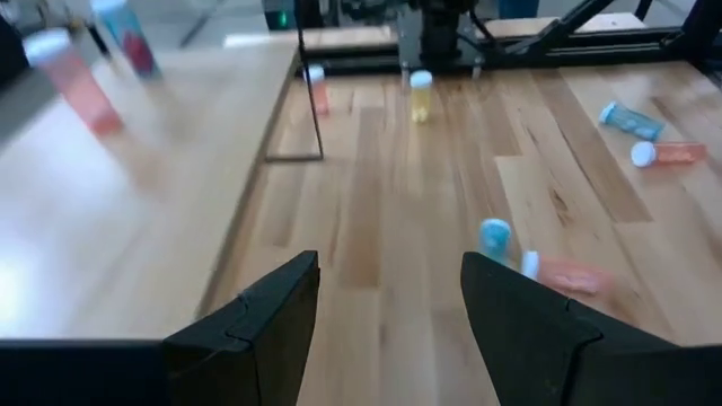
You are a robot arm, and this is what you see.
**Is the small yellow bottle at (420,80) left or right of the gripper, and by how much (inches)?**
2.3 in right

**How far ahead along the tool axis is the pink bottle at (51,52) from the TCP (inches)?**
about 6.1 in

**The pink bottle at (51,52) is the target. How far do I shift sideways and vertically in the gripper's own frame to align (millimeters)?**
211 mm left; 69 mm up

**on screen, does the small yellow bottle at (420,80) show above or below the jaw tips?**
above

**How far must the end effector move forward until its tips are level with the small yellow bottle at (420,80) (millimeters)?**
about 373 mm

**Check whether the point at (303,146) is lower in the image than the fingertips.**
no

